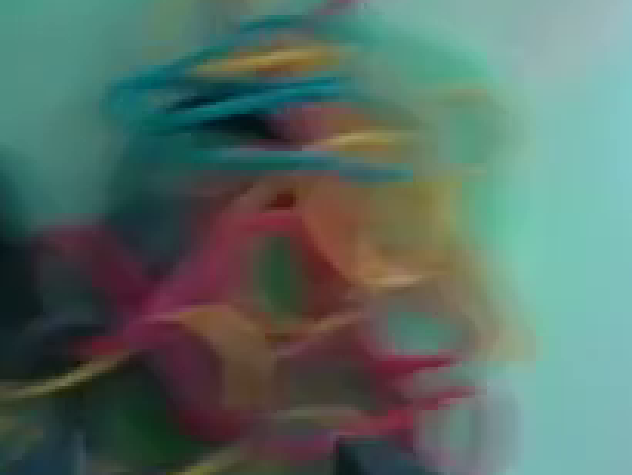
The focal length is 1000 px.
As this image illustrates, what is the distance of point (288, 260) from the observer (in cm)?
23.0

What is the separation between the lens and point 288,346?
8.78 inches

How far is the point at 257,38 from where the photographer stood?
0.27 meters

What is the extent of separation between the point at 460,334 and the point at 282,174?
5.9cm

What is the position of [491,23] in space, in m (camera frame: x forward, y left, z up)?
(0.319, -0.050, 0.063)

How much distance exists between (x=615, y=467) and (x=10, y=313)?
0.555 feet

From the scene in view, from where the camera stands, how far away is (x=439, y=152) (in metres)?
0.29

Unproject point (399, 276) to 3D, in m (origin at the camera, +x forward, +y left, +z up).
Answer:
(0.242, -0.018, -0.009)

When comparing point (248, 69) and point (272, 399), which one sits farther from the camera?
point (248, 69)

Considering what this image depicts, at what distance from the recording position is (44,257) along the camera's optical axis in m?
0.21

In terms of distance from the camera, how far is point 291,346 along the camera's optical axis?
0.22 metres

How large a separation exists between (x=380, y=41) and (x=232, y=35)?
4.8 cm

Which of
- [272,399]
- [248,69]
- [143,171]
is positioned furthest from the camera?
[248,69]

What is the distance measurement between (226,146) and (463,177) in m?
0.08

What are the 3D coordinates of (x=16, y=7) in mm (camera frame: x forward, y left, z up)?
(249, 75, 58)

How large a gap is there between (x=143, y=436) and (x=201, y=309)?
0.03 metres

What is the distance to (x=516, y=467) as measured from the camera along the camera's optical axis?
0.27 meters

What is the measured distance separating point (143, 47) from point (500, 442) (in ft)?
0.45

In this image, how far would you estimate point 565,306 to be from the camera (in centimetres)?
29.4

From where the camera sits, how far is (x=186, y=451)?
8.04 inches

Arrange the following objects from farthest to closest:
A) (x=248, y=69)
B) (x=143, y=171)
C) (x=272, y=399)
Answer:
(x=248, y=69) > (x=143, y=171) > (x=272, y=399)
